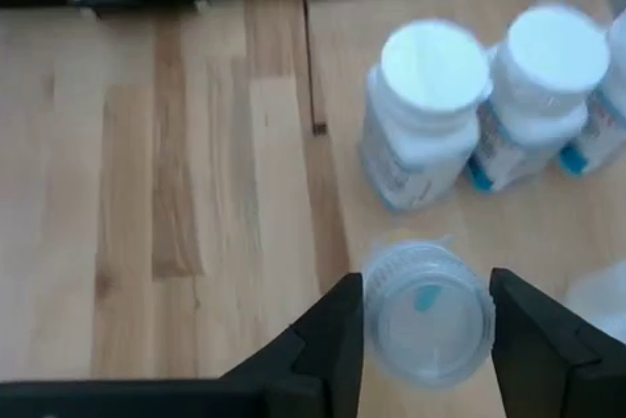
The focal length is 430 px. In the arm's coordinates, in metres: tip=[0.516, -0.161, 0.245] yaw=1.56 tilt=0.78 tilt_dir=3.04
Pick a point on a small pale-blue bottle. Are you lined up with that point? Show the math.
Small pale-blue bottle: at (426, 313)
Where the gripper would land if lowered vertically: (415, 292)
Error right in the image ≈ 0.001 m
Error up in the image ≈ -0.007 m
Image right, in the arm's axes = (cos(yaw), sin(yaw)) = (cos(1.56), sin(1.56)) = (0.011, 1.000)
Image up, in the arm's axes = (-sin(yaw), cos(yaw)) = (-1.000, 0.011)
Move = error right × image right + error up × image up = 0.001 × (0.011, 1.000) + (-0.007) × (-1.000, 0.011) = (0.007, 0.001) m
Target = tip + move = (0.516, -0.161) + (0.007, 0.001) = (0.523, -0.160) m
Length of the move = √(0.007² + 0.001²) = 0.007 m
Lined up (within 0.02 m)? 0.007 < 0.02, so yes
